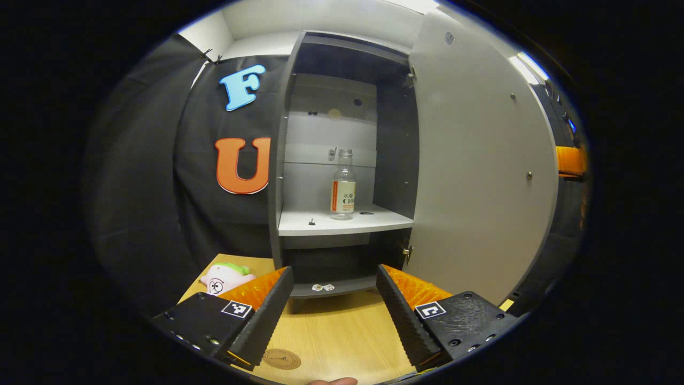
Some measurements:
farther item, pixel (356,299) vs pixel (417,120) = Pixel (356,299).
more distant of pixel (350,91) / pixel (396,240) = Pixel (350,91).
depth of pixel (267,147) = 685 mm.
pixel (214,279) ↔ pixel (396,240) distance = 594 mm.
distance between pixel (267,147) and pixel (356,299) = 766 mm.
lens-to-pixel (222,239) distance = 669 mm.
3D dist pixel (350,91) to pixel (417,120) = 352 mm.
camera depth of pixel (214,279) = 357 mm.
